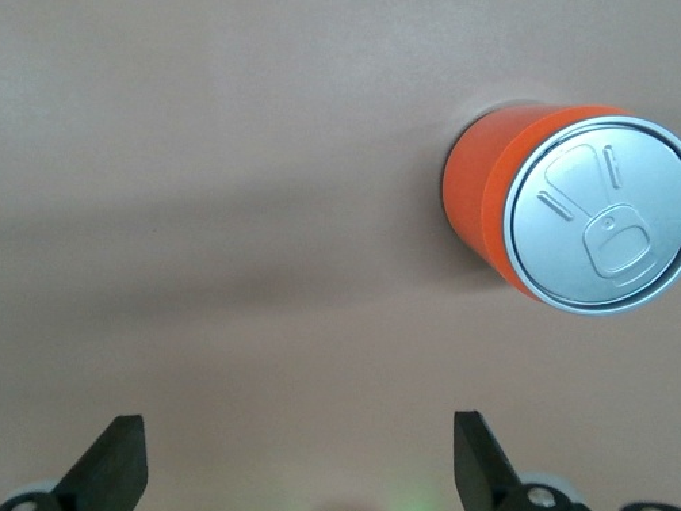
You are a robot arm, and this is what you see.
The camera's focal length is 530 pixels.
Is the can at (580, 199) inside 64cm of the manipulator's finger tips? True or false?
true
